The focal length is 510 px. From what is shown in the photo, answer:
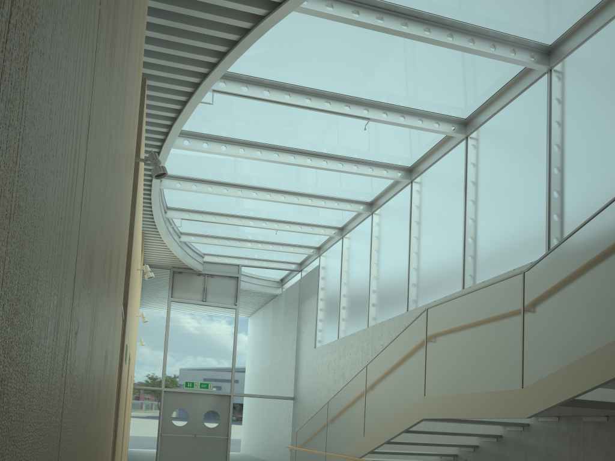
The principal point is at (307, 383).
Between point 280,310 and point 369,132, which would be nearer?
point 369,132

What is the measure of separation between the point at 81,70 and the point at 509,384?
13.7 ft

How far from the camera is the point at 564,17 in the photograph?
583cm

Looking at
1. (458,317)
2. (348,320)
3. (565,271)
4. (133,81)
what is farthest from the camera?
(348,320)

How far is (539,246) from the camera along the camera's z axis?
6.37m

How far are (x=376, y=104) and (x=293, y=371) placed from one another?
30.3 feet

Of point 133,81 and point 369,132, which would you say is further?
point 369,132

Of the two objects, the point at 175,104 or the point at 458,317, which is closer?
the point at 458,317

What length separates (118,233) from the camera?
2130mm

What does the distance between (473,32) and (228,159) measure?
464cm

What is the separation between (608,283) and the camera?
3531mm

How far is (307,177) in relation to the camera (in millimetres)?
9988

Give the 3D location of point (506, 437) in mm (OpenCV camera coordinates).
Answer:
(2580, 702, 6613)

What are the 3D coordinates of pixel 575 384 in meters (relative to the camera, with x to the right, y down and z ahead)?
(1.95, 0.01, 3.71)

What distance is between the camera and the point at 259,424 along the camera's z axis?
1535cm

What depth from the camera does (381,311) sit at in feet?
34.4

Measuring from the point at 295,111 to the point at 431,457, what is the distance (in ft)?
18.9

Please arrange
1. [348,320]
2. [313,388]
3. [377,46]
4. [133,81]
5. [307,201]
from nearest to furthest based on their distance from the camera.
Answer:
[133,81]
[377,46]
[307,201]
[348,320]
[313,388]

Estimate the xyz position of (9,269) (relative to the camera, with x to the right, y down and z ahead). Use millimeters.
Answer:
(-294, -112, 504)

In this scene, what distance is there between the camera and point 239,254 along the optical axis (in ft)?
49.7

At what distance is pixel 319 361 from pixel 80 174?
12855 millimetres

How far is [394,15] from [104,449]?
19.3 ft

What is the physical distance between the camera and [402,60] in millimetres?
6544
